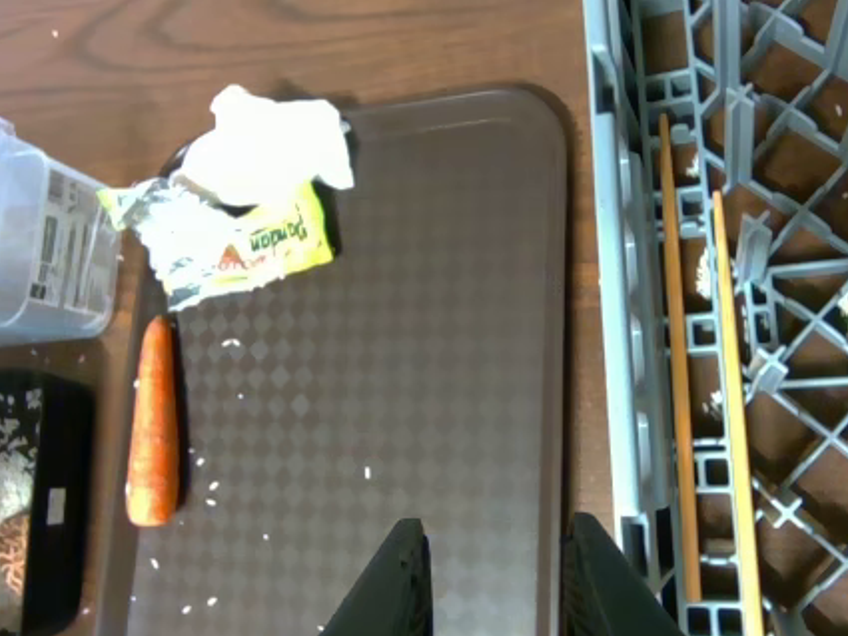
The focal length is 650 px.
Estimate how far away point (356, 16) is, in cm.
44.4
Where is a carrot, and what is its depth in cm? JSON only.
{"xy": [154, 437], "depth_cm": 40.4}
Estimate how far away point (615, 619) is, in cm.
6.5
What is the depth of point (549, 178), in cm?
37.1
